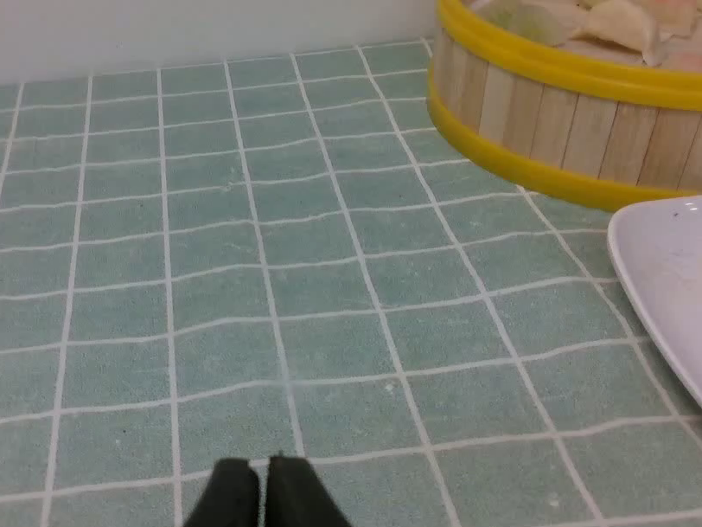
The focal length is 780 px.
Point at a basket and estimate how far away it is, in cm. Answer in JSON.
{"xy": [560, 122], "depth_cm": 38.4}
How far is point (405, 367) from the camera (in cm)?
32.3
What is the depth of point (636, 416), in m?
0.296
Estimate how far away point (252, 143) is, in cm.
47.2
